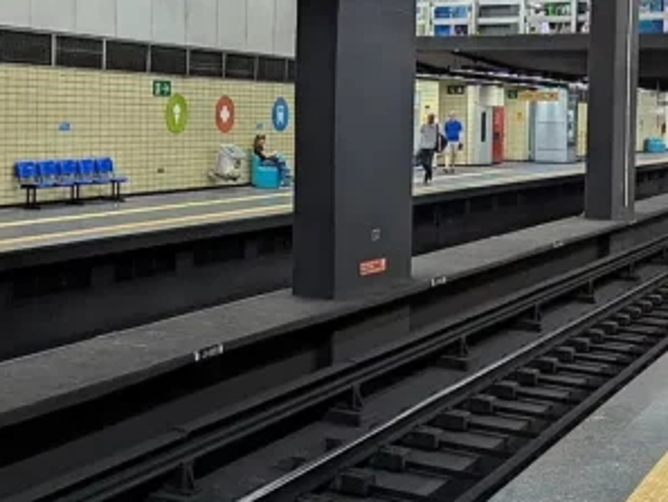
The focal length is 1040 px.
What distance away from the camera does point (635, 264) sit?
12.4 meters

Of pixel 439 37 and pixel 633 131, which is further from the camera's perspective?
pixel 439 37

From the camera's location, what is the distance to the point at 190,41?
16764 mm

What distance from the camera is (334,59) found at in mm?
6776

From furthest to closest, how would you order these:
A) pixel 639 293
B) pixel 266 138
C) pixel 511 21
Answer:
pixel 266 138 > pixel 511 21 > pixel 639 293

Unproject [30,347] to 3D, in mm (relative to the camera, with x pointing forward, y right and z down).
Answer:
(9384, -2766, 880)

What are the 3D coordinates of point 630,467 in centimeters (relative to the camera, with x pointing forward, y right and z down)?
(433, 115, 83)

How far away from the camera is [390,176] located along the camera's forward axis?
7.55 metres

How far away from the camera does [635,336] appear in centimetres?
882

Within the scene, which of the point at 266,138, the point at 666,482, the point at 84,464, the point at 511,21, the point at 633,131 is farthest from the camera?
the point at 266,138

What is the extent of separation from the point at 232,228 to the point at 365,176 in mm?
4398

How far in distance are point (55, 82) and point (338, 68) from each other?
816 cm

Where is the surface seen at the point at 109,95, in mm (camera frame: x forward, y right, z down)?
(14945, -3305, -2277)

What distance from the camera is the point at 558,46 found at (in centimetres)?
1560

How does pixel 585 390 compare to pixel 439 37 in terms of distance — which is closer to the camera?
pixel 585 390

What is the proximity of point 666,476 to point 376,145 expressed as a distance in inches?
142

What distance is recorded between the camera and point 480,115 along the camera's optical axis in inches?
1172

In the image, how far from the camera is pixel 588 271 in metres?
10.5

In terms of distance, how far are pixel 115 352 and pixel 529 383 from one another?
2753 mm

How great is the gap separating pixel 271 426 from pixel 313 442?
0.33m

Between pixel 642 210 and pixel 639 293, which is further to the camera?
pixel 642 210

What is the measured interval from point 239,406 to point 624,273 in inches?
280

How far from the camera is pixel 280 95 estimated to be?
1958 centimetres
